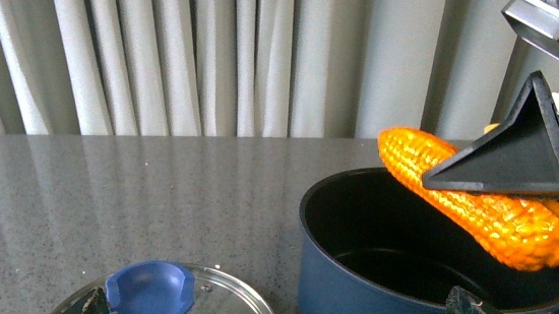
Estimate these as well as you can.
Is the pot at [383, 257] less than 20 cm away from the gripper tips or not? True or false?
False
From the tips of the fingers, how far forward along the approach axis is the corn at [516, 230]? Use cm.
6.7 cm
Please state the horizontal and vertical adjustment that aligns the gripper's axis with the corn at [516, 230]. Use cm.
Right by 11.3 cm; down by 2.5 cm
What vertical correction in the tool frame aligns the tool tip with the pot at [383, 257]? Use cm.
Down by 15.6 cm
